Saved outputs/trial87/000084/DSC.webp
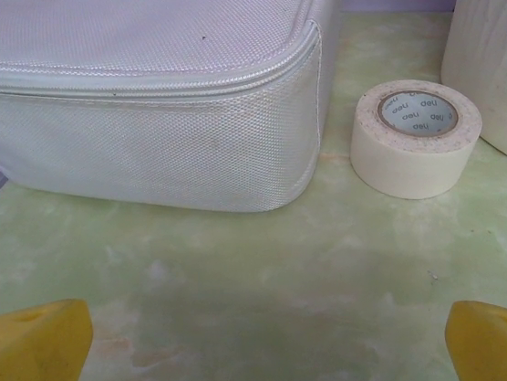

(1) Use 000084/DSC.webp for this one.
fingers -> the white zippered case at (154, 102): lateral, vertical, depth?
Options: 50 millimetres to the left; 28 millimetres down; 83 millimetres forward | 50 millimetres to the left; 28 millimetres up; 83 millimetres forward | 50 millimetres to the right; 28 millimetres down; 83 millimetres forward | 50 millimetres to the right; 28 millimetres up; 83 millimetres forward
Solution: 50 millimetres to the left; 28 millimetres up; 83 millimetres forward
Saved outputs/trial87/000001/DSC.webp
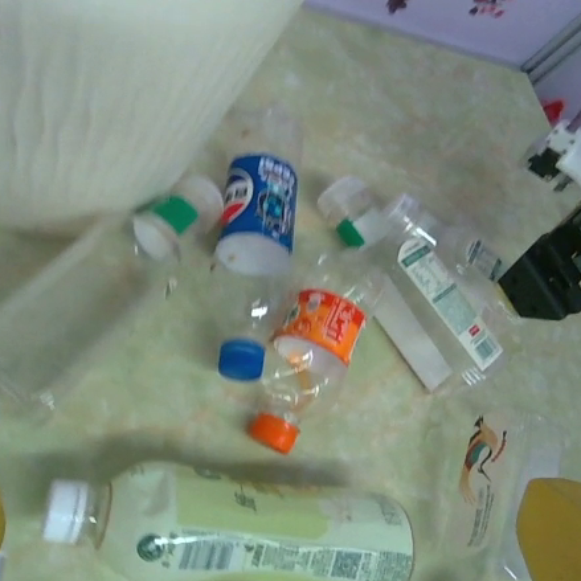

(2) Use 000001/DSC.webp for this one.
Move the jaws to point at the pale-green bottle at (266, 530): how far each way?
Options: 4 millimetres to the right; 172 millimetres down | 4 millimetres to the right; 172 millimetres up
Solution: 4 millimetres to the right; 172 millimetres down
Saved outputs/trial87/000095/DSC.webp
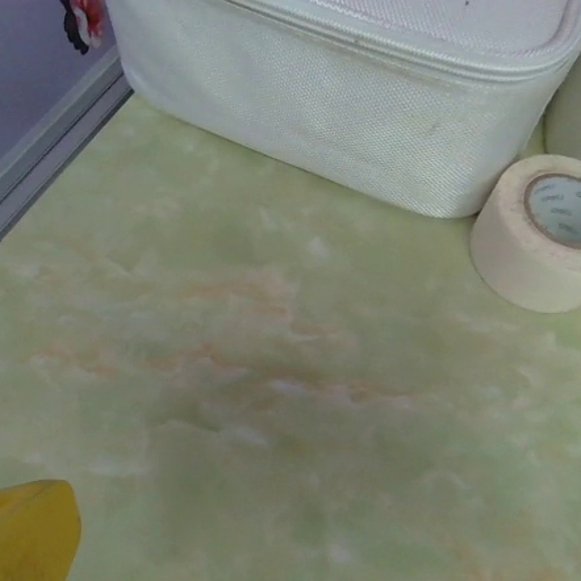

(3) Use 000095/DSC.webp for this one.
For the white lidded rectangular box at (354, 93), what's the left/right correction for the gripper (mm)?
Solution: 7 millimetres to the right
